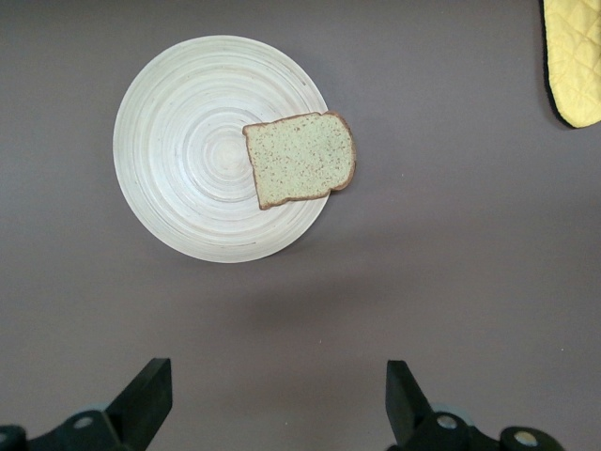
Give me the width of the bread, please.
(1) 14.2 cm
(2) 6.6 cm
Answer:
1
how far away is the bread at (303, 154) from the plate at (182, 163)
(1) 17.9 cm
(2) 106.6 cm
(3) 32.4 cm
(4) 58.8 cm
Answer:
1
